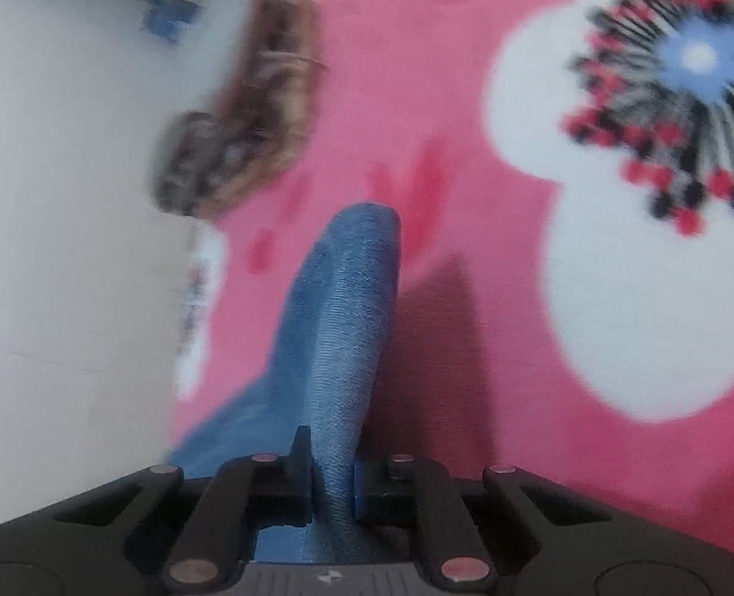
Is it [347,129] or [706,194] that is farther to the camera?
[347,129]

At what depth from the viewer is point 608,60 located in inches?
6.65

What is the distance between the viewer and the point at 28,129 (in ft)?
3.445

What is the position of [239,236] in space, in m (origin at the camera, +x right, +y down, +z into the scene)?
(-0.135, -0.067, 0.481)

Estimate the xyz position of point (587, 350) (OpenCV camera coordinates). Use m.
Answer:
(0.079, 0.018, 0.152)

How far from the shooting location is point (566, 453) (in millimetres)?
147

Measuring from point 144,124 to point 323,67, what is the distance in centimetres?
113.3

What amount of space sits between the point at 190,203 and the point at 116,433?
2.845 feet

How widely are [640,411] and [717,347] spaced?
34mm

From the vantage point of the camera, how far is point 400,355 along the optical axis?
0.234m

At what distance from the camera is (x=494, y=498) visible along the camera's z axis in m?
0.081

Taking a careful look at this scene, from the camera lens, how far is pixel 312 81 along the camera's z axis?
1.447 ft

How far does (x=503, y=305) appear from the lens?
0.623 ft

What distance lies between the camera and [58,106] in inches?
43.88

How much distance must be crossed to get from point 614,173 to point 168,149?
0.439 metres

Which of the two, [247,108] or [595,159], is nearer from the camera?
[595,159]

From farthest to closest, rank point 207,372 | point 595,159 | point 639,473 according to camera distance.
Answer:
point 207,372 > point 595,159 > point 639,473

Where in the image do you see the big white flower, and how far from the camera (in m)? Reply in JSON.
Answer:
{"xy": [676, 210], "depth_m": 0.135}
